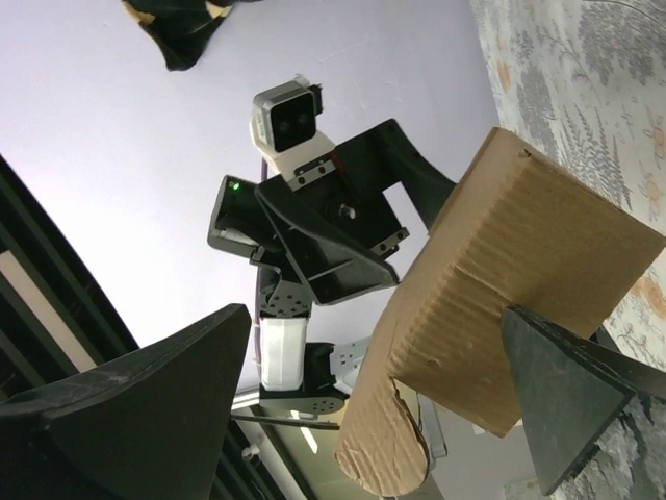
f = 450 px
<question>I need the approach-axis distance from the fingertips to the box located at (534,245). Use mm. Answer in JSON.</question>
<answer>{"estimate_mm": 12}</answer>
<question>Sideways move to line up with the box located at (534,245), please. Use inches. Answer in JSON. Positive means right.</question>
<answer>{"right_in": 2.0}</answer>
